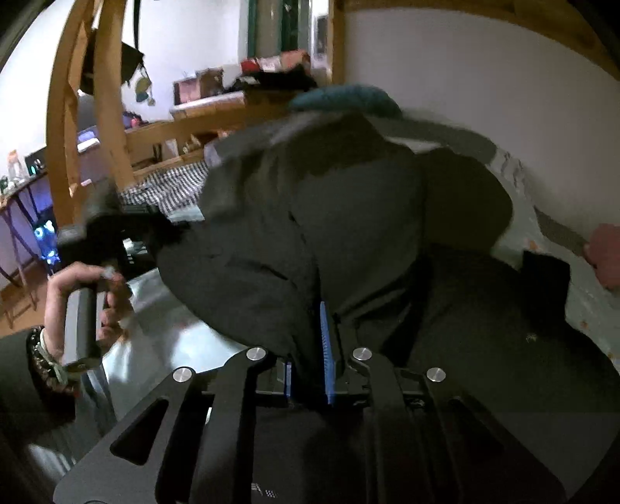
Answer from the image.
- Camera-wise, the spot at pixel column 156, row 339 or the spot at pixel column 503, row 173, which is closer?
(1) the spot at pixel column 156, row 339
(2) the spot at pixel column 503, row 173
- 1
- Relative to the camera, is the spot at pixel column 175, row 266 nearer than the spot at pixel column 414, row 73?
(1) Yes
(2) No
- 1
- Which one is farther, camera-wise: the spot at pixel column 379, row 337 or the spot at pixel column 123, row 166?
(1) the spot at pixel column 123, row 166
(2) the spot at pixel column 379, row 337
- 1
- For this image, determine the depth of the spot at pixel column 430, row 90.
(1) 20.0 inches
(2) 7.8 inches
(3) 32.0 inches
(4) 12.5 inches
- 3
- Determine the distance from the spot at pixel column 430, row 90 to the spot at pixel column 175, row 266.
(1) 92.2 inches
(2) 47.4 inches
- 2
